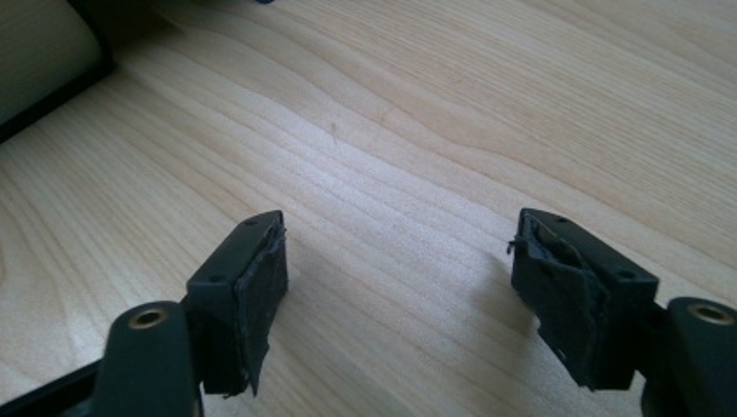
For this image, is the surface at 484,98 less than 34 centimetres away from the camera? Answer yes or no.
Yes.
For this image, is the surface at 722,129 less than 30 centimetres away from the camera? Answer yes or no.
Yes.
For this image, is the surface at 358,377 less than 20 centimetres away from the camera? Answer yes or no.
Yes.
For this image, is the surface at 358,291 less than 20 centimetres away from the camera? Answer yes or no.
Yes.
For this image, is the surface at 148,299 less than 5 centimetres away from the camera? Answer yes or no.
No.
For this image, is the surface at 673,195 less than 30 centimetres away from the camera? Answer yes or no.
Yes.
